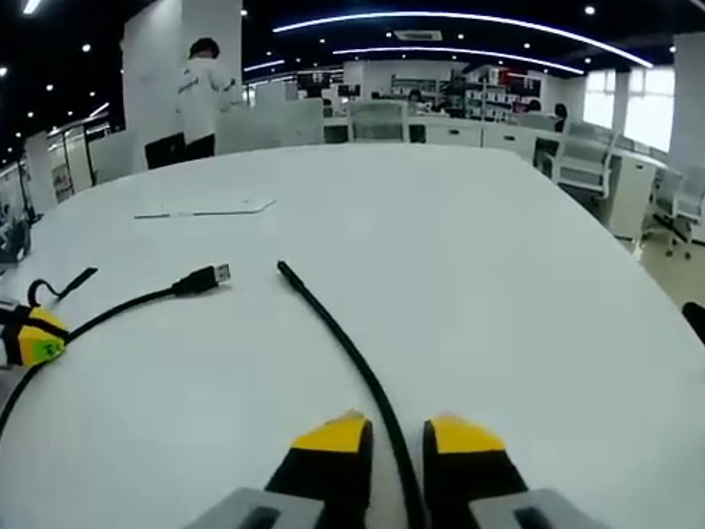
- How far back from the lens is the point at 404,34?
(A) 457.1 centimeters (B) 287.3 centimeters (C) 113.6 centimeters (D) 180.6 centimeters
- A
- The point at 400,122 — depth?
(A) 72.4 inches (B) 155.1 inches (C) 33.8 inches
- A
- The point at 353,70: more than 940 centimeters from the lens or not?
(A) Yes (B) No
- B
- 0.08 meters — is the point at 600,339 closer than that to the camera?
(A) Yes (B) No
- B
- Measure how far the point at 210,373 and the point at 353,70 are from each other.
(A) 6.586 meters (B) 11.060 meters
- A
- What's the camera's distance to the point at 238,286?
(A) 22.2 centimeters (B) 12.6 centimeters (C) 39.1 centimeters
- A
